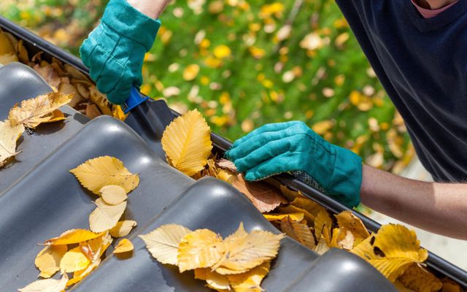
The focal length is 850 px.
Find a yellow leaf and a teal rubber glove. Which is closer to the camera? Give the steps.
Yellow leaf: pixel (392, 250), depth ≈ 111.8 cm
Teal rubber glove: pixel (298, 159), depth ≈ 125.6 cm
Comparison: 111.8 < 125.6
Answer: yellow leaf
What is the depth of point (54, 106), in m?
1.265
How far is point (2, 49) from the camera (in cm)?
146.5
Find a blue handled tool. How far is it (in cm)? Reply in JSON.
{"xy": [133, 100], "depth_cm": 132.4}
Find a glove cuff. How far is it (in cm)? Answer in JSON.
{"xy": [346, 177], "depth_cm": 132.0}
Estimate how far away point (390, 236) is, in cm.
111.8
